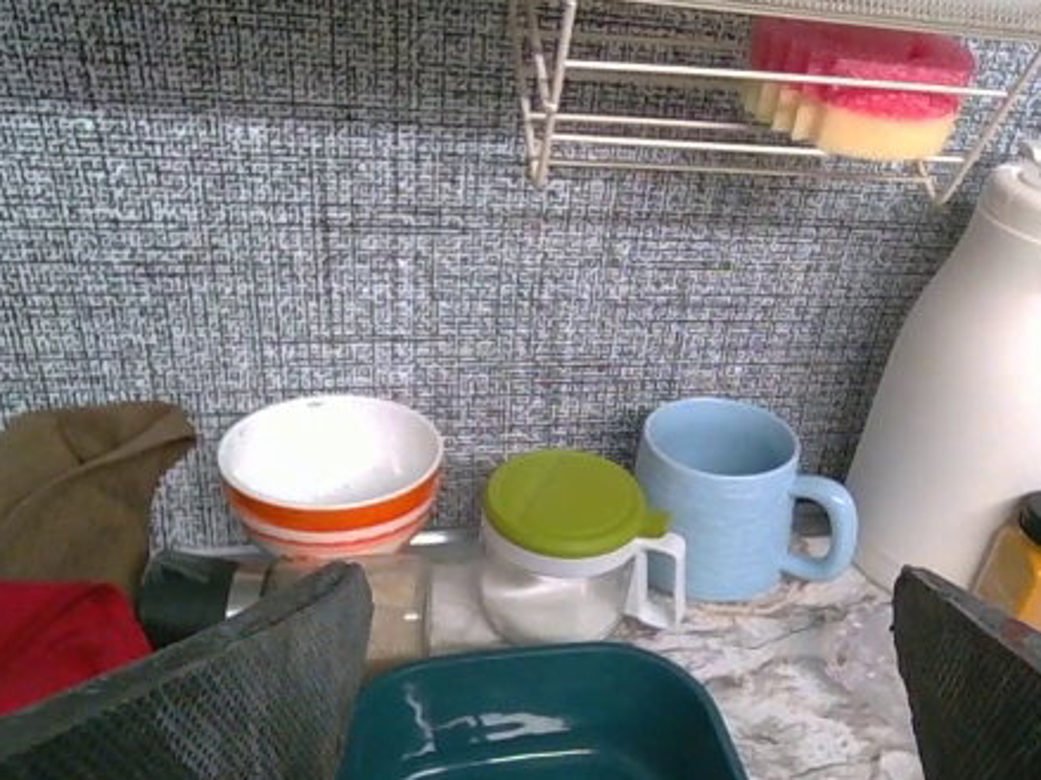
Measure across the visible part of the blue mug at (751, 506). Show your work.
Actual size ≈ 11.3 cm
Edges: (706, 400), (780, 572)
Size in the image = √((780 − 706)² + (572 − 400)²) = 187 px
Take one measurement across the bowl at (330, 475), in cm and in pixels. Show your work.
Actual size ≈ 10.8 cm
Edges: (221, 476), (439, 476)
Size in the image = 439 − 221 = 218 px
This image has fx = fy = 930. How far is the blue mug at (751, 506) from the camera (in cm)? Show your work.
Distance from the camera = focal length × actual size / size in the image = 930 × 11.3 / 187 = 56.2 cm
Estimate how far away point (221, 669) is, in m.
0.10
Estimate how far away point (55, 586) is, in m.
0.39
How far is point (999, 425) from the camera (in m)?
0.49
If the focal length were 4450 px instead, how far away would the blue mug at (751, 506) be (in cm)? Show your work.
Distance from the camera = focal length × actual size / size in the image = 4450 × 11.3 / 187 = 268.9 cm
